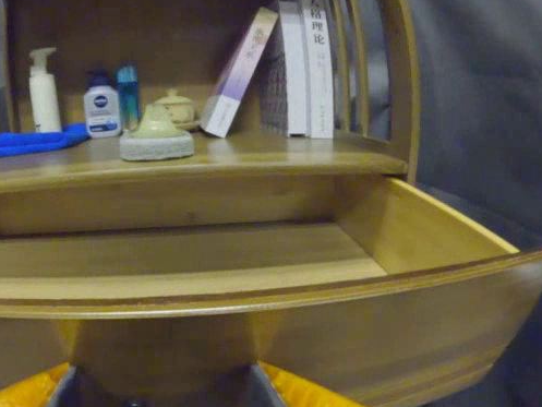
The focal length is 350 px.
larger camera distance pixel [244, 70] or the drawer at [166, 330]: Pixel [244, 70]
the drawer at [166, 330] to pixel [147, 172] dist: 206 mm
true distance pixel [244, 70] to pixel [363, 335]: 437 mm
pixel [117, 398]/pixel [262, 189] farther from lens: Pixel [262, 189]
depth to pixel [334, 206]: 492 mm
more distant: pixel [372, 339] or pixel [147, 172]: Pixel [147, 172]
